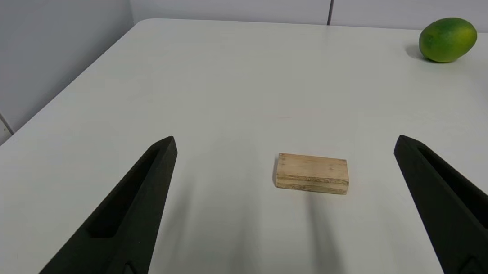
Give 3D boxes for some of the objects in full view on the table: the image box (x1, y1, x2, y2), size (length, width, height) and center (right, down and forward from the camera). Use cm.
wooden block: [276, 153, 349, 194]; [5.9, 2.8, 1.6]; [5.7, 3.4, 24.3] cm

